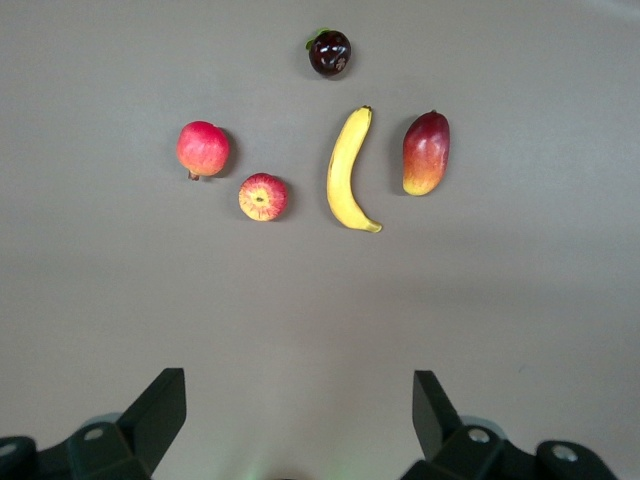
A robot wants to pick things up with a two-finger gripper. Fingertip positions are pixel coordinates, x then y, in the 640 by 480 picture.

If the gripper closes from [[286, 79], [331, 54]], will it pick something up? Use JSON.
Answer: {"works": false, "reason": "finger_hits_object"}

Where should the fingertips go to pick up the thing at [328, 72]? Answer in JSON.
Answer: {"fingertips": [[303, 60], [357, 53]]}

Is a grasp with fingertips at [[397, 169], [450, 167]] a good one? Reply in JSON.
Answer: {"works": true}

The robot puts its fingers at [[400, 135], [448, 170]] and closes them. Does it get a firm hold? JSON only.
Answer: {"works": true}

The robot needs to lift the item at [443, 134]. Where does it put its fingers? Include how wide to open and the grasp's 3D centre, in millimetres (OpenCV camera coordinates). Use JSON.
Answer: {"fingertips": [[396, 153], [452, 153]], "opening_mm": 84, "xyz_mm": [152, -136, 581]}

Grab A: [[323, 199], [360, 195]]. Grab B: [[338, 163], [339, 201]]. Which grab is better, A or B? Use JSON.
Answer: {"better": "A", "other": "too_narrow"}

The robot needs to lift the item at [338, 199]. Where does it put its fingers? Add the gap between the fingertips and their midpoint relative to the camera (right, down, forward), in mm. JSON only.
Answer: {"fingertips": [[321, 176], [359, 172]], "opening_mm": 61, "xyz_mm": [27, -110, 608]}

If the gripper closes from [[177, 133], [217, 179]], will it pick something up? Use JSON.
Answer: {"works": true}

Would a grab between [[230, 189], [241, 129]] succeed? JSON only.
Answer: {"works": false, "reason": "misses"}

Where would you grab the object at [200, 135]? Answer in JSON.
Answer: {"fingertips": [[175, 144], [234, 145]]}

